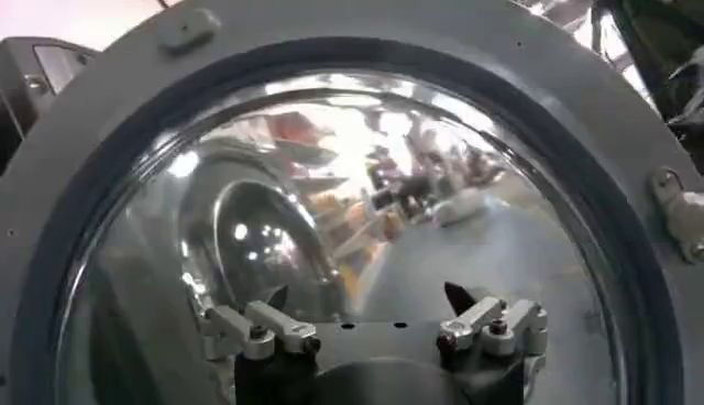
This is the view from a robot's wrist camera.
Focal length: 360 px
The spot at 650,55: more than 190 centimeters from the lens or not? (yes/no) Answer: No
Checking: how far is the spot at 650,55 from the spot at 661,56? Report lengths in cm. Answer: 2.8 centimeters
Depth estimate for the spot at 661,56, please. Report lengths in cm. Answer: 102.1 centimeters
